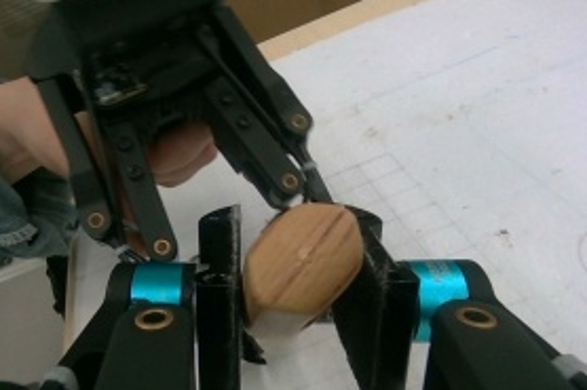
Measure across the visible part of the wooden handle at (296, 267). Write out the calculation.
Real span ≈ 1.8 cm
Edges: (262, 233), (331, 302)
Span in pixels = √((331 − 262)² + (302 − 233)²) = 98 px
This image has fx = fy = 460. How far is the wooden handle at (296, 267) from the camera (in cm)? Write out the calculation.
Distance = focal length × real span ÷ span in pixels = 460 × 1.8 ÷ 98 = 8.4 cm
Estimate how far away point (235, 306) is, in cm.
8.1
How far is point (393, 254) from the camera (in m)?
0.261
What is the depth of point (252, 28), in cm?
178.0
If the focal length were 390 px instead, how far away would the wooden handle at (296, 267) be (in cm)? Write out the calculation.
Distance = focal length × real span ÷ span in pixels = 390 × 1.8 ÷ 98 = 7.2 cm
